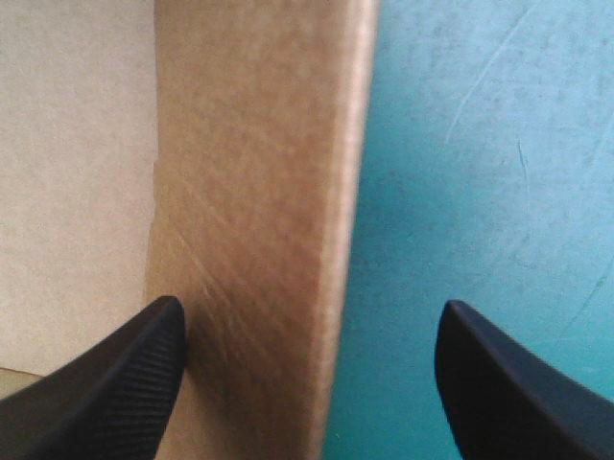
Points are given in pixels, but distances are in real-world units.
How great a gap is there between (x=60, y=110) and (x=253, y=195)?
12.6 cm

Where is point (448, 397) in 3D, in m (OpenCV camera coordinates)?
(0.034, 0.045, 0.112)

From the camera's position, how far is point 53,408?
0.071 metres

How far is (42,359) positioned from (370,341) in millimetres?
148

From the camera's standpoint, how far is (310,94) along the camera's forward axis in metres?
0.076

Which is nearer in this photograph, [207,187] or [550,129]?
[207,187]

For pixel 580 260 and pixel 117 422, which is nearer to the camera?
pixel 117 422

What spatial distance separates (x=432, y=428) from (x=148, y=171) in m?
0.156

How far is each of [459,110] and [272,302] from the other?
0.107 meters

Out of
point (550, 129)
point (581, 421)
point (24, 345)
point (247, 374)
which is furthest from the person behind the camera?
point (24, 345)

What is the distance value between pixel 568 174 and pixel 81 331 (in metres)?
0.204

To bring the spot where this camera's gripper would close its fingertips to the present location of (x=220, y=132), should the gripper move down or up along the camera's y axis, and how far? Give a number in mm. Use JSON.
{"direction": "up", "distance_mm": 50}

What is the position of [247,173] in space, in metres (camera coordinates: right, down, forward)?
(-0.012, -0.007, 0.099)

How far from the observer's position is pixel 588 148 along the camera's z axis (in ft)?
0.525

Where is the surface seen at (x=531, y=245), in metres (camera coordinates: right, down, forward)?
(0.081, 0.014, 0.172)

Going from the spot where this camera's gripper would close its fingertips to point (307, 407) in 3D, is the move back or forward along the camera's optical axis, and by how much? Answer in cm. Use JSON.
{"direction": "back", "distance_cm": 4.2}

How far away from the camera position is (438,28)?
6.18 inches

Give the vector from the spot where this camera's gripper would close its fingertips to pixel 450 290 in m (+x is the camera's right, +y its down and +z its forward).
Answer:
(0.054, 0.000, 0.059)

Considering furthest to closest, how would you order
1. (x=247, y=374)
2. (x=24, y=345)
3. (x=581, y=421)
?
1. (x=24, y=345)
2. (x=247, y=374)
3. (x=581, y=421)

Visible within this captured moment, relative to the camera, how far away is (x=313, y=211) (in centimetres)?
7.6

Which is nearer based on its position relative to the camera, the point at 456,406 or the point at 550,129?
the point at 456,406

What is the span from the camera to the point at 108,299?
7.99 inches

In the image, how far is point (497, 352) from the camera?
93 millimetres

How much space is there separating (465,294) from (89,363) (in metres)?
0.138

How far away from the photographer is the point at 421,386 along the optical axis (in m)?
0.194

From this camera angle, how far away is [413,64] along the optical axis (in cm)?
16.1

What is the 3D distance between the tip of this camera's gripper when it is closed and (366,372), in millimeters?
85
